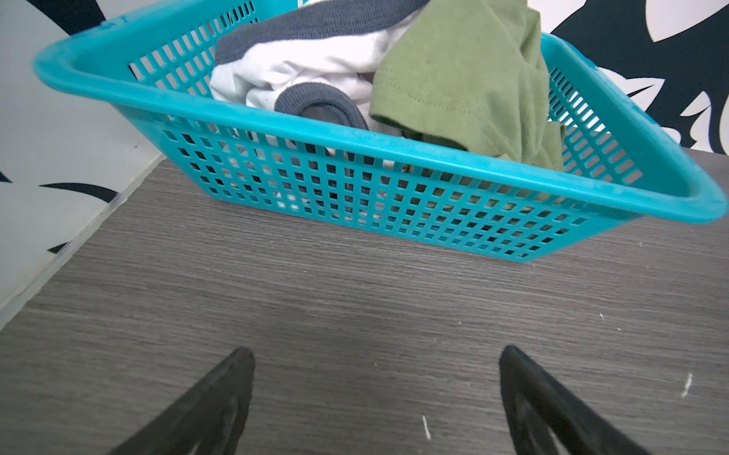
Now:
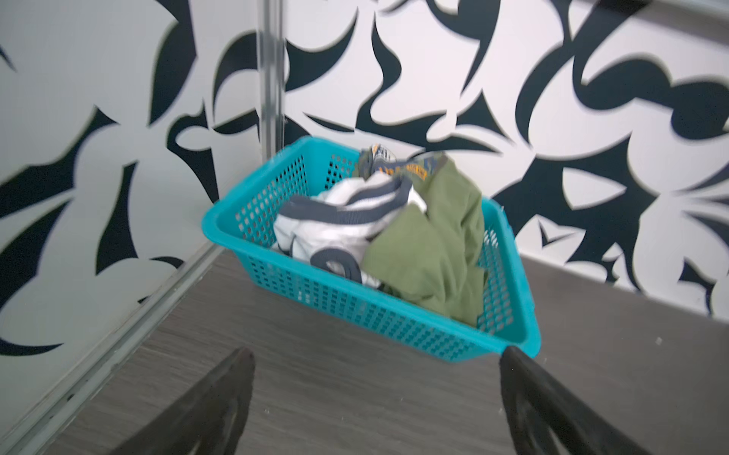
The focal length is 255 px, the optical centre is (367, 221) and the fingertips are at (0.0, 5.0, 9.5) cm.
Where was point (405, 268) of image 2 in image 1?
[456, 98]
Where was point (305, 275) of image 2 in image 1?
[265, 127]
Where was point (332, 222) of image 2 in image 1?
[304, 36]
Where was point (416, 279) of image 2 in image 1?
[478, 118]
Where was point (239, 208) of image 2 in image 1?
[134, 54]
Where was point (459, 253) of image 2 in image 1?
[539, 77]
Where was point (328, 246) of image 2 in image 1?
[302, 81]
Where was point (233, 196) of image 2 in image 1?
[117, 30]
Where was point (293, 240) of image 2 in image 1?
[245, 99]
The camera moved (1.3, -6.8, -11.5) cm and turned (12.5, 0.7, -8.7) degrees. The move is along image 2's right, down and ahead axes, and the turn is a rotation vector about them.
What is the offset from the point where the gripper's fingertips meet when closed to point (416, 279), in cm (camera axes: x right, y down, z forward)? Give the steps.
Same point in image 1: (478, 118)
Lens distortion: small, but non-square pixels can throw off triangulation
Depth ≈ 26.6 cm
Right of the camera ≈ 5.1 cm
Down from the camera ≈ 5.7 cm
Offset = (right, down, depth) - fingertips = (5.1, 5.7, 26.6) - (0.0, 5.0, 9.5) = (5.1, 0.7, 17.1) cm
Between the fingers? no
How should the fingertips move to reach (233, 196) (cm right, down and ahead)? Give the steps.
Same point in image 1: (117, 30)
Lens distortion: small
Corrected for the turn = (117, 30) rotated by (-12.5, -0.7, 8.7) degrees = (169, 75)
Parallax in y = 75 - 196 = -121 px
Pixels from centre = 75 - 221 = -146 px
Depth = (focal length * move down - pixels from centre * move ahead) / parallax = (255 * (-6.8) - (-146) * (-11.5)) / (-121) = (-1734 - 1679) / (-121) = -3413 / (-121) = 28.2 cm
Right of the camera ≈ -14.8 cm
Down from the camera ≈ -2.6 cm
Offset = (right, down, depth) - fingertips = (-14.8, -2.6, 28.2) - (0.0, 5.0, 9.5) = (-14.8, -7.6, 18.7) cm
Between the fingers? no
